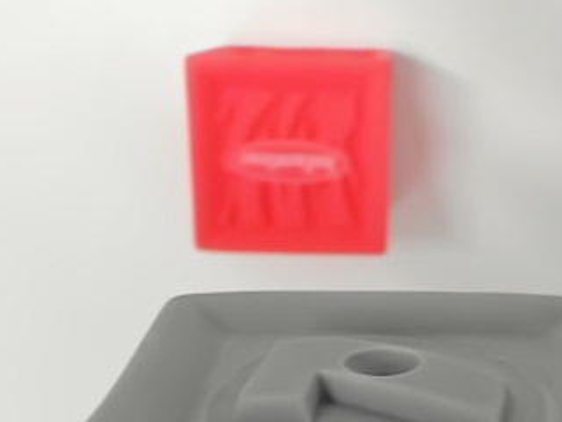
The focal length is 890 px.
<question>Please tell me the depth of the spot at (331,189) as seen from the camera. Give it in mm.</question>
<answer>246 millimeters</answer>
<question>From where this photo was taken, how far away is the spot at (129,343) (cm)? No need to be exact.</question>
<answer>32 centimeters</answer>
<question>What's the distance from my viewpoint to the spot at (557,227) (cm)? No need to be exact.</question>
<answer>29 centimeters</answer>
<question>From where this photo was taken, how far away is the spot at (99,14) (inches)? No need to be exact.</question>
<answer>12 inches</answer>
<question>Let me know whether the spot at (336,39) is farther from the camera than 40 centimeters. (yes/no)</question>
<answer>no</answer>
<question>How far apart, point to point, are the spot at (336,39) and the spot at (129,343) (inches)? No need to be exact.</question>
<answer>5 inches</answer>
